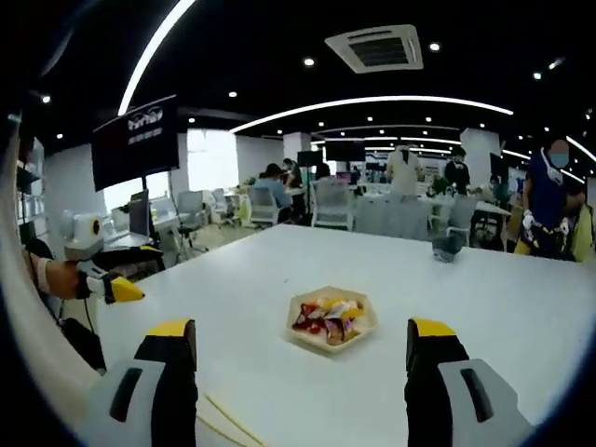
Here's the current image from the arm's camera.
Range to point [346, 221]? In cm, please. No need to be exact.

212

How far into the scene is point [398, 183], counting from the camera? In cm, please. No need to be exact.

208

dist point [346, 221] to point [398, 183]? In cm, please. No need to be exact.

78

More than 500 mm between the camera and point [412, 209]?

Yes

